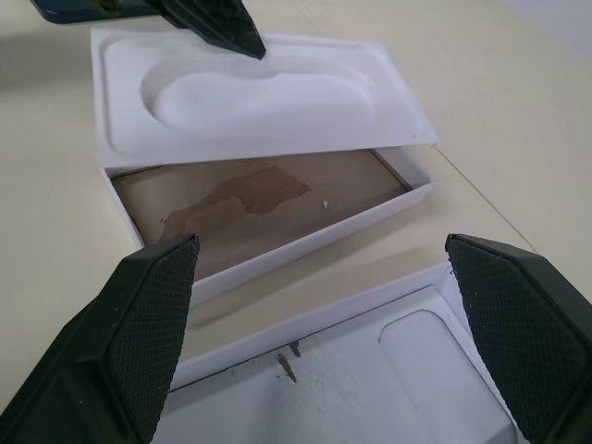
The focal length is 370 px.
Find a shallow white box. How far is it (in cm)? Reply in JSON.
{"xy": [179, 99], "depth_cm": 18.9}
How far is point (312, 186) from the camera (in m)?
0.235
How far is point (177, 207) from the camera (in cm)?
20.4
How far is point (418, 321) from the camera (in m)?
0.188
